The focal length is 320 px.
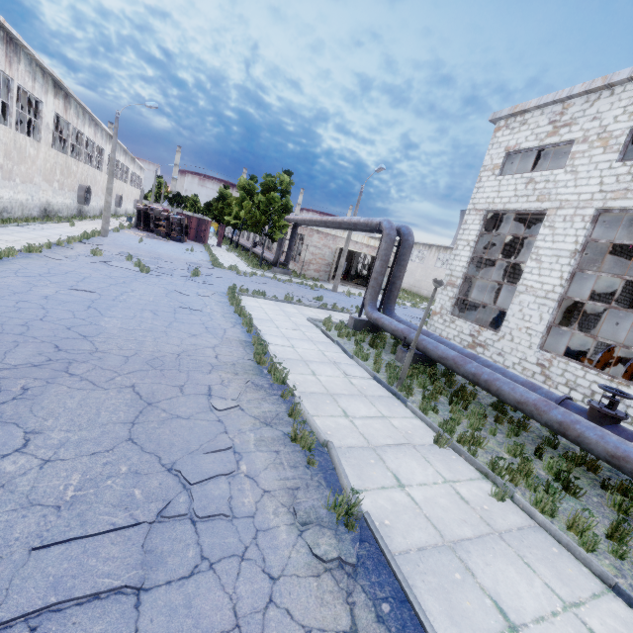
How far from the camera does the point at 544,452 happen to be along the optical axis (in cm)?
756

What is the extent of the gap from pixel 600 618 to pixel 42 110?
33.5 meters

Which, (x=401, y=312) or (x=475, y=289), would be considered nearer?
(x=475, y=289)

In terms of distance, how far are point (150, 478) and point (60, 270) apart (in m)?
12.0

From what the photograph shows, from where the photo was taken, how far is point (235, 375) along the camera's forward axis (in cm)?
747

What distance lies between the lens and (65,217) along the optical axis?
28.8 meters

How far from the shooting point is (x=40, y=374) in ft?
18.3

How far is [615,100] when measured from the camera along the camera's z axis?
1066cm

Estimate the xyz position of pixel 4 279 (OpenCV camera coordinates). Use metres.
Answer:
(-9.62, -1.14, 9.76)

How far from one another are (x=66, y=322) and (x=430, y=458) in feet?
29.6

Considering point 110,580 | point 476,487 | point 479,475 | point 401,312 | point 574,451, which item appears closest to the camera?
point 110,580

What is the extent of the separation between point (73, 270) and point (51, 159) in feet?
60.5

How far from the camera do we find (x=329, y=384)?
8.36 meters

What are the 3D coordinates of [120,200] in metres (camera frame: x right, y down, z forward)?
(-29.46, -17.44, 47.50)

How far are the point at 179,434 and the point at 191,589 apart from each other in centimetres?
236

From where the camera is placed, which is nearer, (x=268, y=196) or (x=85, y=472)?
(x=85, y=472)

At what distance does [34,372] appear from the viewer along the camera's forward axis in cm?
560

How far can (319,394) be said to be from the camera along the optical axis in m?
7.64

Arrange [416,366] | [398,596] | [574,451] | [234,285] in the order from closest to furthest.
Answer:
[398,596] → [574,451] → [416,366] → [234,285]

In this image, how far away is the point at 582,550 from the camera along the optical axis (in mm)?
4582

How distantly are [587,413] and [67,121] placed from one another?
3743 centimetres

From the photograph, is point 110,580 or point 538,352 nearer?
point 110,580

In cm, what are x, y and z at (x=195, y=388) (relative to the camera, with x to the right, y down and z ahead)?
(-247, 146, 646)
